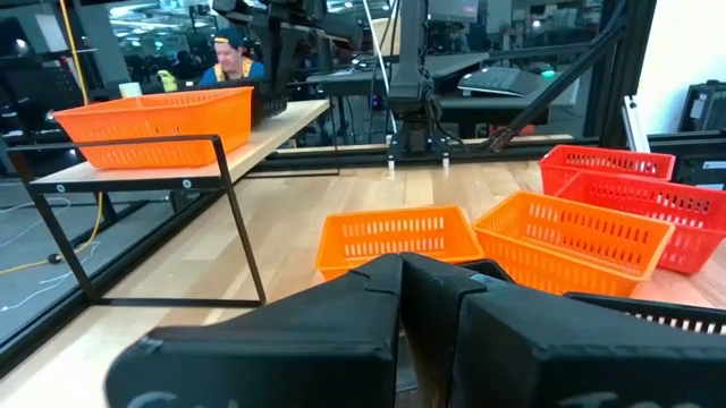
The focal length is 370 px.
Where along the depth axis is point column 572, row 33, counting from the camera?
2770 mm.
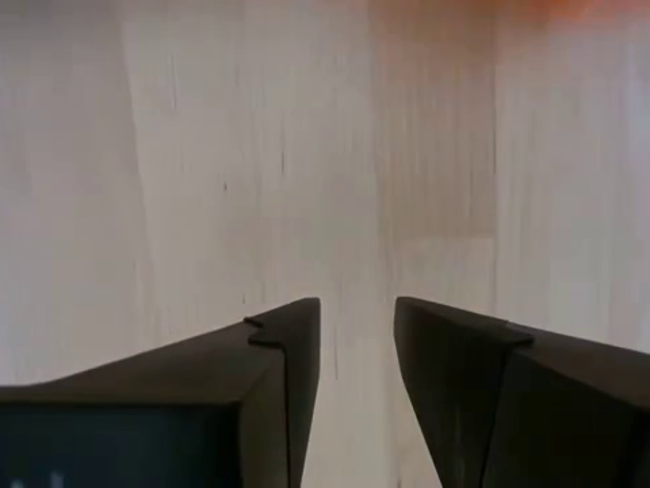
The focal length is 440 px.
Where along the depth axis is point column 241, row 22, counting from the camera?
165 mm.
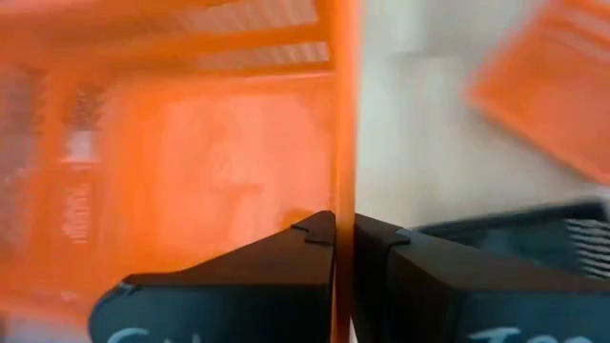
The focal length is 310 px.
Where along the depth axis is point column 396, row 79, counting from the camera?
380 mm.
